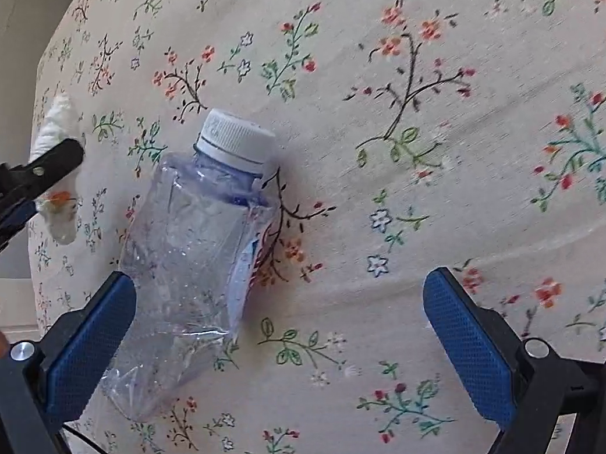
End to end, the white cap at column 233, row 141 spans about 31 millimeters.
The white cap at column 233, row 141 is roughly 20 millimeters across.
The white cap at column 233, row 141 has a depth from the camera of 144 millimeters.
